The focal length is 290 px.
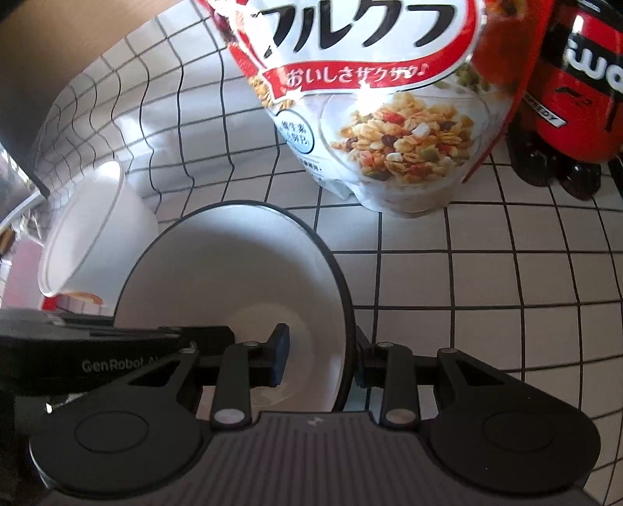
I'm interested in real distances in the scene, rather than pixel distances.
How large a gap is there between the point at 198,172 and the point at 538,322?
1.043 ft

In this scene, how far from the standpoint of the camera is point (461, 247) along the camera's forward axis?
0.579 feet

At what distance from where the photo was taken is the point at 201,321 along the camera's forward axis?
0.506 ft

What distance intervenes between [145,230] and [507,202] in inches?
12.07

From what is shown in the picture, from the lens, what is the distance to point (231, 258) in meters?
0.143

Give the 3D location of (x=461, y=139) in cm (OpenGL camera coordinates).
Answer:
(7.8, 6.6, -13.1)

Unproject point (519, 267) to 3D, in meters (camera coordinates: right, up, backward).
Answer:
(0.136, -0.004, -0.158)

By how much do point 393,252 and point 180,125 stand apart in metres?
0.234

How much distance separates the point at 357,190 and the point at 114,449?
0.615 feet

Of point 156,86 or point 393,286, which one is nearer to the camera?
point 393,286

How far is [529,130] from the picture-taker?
15.4 cm

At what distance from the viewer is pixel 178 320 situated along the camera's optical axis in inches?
5.89

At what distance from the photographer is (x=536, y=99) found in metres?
0.116

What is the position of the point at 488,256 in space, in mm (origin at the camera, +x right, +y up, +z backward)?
(115, 4, -168)

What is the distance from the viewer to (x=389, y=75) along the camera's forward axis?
0.117 m

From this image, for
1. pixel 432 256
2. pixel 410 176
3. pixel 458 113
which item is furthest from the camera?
pixel 432 256

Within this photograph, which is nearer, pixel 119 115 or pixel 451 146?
pixel 451 146

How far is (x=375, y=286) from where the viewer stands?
0.184m

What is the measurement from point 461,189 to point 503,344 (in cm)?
11.5

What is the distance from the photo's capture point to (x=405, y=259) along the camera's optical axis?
0.185m

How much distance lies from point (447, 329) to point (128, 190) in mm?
270

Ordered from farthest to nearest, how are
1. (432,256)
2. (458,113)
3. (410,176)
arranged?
1. (432,256)
2. (410,176)
3. (458,113)

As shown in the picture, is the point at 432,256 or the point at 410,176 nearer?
the point at 410,176
